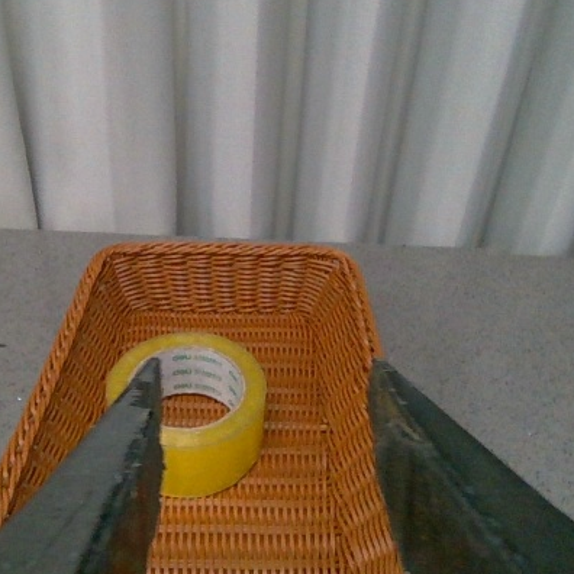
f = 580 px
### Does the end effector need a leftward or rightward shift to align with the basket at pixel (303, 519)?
Right, judging by the image.

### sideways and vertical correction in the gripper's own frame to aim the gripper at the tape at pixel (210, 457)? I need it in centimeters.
To line the gripper up with the tape at pixel (210, 457) in its own frame, it should move 0.6 centimeters to the left and 22.7 centimeters down.

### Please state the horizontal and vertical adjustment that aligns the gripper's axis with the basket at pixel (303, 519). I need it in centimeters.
It's 5.4 centimeters to the right and 27.0 centimeters down.

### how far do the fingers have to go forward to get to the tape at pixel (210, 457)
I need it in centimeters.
About 17.0 centimeters, forward only.

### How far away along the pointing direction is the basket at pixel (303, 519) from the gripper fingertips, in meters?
0.156 meters ahead.

